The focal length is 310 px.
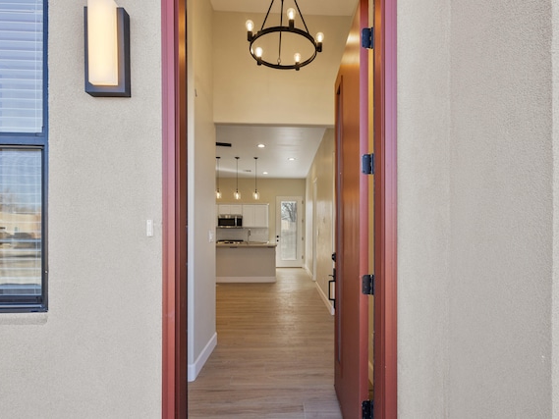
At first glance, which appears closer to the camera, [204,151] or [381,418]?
[381,418]

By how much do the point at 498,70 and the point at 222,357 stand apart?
11.2 ft

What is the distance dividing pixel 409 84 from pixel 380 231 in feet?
2.15

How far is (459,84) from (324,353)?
10.1 feet

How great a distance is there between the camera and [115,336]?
140 centimetres

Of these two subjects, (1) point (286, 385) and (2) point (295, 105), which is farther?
(2) point (295, 105)

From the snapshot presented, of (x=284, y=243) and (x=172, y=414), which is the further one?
(x=284, y=243)

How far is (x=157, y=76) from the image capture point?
141 cm

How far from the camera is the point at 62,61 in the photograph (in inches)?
56.4

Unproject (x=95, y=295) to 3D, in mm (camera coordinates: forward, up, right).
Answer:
(1403, -377, -799)

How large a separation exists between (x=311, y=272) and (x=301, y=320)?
370cm

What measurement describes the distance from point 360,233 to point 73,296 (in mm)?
1384

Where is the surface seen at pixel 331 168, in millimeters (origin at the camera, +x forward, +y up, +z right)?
(4809, 636, 809)

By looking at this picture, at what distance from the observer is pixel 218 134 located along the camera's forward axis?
18.8 ft

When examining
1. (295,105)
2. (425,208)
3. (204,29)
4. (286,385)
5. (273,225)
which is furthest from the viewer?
(273,225)

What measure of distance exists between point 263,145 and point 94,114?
5104 millimetres

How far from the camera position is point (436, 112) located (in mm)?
1251

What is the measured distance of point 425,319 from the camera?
1275 mm

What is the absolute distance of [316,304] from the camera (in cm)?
562

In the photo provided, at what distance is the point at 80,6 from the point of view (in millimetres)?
1435

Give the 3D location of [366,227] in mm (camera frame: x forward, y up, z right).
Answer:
(1650, -94, 467)

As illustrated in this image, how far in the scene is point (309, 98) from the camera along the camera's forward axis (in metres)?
4.05

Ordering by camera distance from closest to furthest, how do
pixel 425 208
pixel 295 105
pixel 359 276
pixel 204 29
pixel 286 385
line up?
pixel 425 208
pixel 359 276
pixel 286 385
pixel 204 29
pixel 295 105
